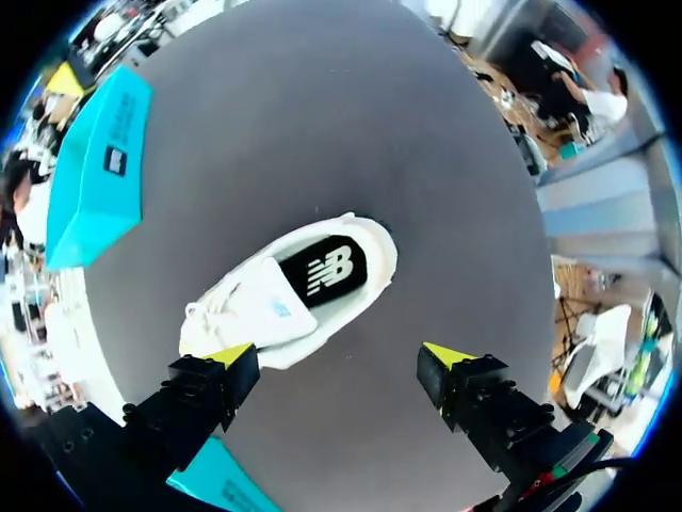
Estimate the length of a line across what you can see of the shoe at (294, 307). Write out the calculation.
Real size ≈ 9.3 cm
Opposite edges: (257, 252), (320, 346)
Size in pixels = √((320 - 257)² + (346 - 252)²) = 113 px
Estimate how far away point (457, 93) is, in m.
0.26
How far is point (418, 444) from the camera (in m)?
0.26
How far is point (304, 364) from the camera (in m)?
0.27
